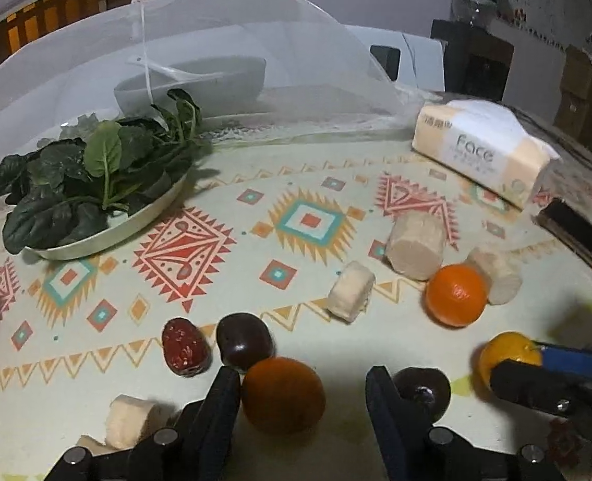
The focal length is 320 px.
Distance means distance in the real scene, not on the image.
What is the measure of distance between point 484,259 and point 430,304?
0.048 metres

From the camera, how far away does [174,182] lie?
231 millimetres

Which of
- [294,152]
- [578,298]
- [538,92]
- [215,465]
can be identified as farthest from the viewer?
[538,92]

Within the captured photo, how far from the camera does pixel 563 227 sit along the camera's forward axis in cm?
22.7

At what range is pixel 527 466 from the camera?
0.157 feet

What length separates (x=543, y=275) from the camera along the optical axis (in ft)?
0.640

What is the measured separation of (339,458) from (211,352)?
8.1 centimetres

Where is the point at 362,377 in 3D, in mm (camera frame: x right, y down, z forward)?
(32, 65, 141)

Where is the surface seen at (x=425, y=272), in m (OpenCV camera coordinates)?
(0.077, 0.017, 0.179)

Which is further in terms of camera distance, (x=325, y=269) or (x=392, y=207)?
(x=392, y=207)

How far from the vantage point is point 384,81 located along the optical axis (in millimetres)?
330

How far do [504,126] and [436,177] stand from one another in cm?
9.8

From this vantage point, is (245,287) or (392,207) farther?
(392,207)

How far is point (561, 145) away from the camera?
1.584 ft

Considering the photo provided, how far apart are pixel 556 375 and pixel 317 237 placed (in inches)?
6.56

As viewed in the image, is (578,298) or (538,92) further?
(538,92)

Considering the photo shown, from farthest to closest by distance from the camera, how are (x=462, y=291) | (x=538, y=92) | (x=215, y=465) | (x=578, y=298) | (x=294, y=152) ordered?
(x=538, y=92) → (x=294, y=152) → (x=578, y=298) → (x=462, y=291) → (x=215, y=465)

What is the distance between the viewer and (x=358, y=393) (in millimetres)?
134

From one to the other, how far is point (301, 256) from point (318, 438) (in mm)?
113

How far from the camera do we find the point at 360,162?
0.307m

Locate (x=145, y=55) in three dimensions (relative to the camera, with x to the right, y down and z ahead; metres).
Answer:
(-0.208, -0.269, 0.360)

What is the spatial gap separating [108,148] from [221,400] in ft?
0.681

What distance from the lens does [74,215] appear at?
192 millimetres
